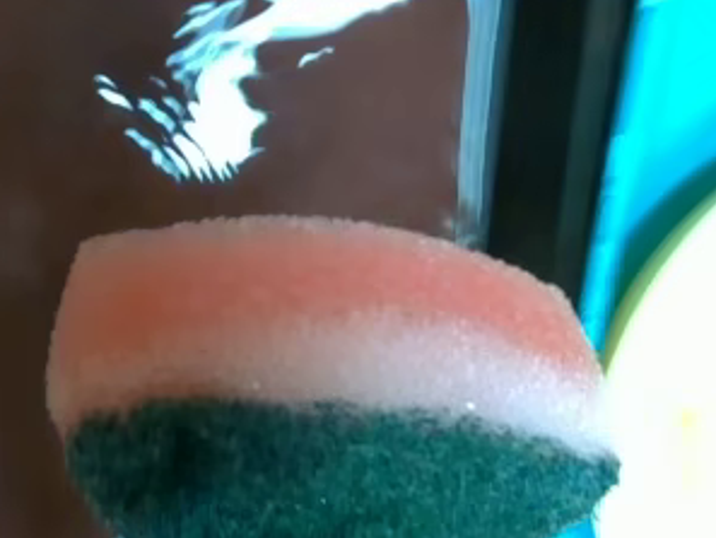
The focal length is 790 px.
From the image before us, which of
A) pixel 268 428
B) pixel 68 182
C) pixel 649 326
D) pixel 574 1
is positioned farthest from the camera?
pixel 649 326

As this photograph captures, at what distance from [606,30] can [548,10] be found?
17 millimetres

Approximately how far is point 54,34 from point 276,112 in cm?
5.7

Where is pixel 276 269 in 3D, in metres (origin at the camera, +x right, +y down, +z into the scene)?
(-0.008, 0.000, 0.074)

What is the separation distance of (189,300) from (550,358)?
1.41 inches

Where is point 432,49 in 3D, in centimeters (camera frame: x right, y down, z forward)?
(1.9, -5.7, 21.1)

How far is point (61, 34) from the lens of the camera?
188mm

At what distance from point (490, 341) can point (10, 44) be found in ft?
0.518

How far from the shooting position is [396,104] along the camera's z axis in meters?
0.212

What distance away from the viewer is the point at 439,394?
7.0 centimetres

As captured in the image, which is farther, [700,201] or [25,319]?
[700,201]

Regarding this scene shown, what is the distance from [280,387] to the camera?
6.6cm

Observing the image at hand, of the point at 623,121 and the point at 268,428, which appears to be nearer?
the point at 268,428

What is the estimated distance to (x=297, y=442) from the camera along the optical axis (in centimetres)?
6.6

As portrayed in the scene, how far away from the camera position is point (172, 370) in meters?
0.066

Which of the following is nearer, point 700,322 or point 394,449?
point 394,449

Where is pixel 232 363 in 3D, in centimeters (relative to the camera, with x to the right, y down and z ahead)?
(-1.1, 0.8, 6.6)

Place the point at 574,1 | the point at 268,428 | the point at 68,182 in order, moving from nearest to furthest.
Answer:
1. the point at 268,428
2. the point at 68,182
3. the point at 574,1

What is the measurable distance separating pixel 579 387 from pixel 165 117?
0.148 m

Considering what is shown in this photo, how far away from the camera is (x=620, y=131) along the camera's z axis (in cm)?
22.3

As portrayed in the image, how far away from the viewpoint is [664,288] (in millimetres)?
237

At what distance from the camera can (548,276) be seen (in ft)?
0.759
